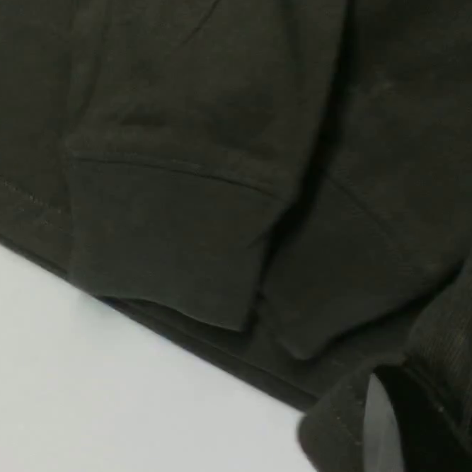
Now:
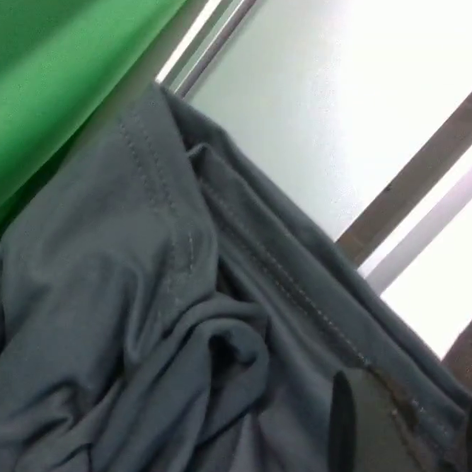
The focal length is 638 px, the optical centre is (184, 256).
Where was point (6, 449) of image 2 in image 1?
out of view
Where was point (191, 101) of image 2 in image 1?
out of view
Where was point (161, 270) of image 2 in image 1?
out of view
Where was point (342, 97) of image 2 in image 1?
out of view
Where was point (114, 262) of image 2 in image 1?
out of view
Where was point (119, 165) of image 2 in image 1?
out of view
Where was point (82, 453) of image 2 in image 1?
out of view
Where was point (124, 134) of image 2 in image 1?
out of view
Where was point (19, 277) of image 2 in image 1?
out of view
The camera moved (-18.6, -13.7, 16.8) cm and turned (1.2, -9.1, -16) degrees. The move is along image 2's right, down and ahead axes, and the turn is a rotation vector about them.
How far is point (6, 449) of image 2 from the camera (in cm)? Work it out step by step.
In image 1: out of view, so can't triangulate
Depth ≈ 19.8 cm
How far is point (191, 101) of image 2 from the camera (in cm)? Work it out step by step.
In image 1: out of view, so can't triangulate
Depth ≈ 24.0 cm
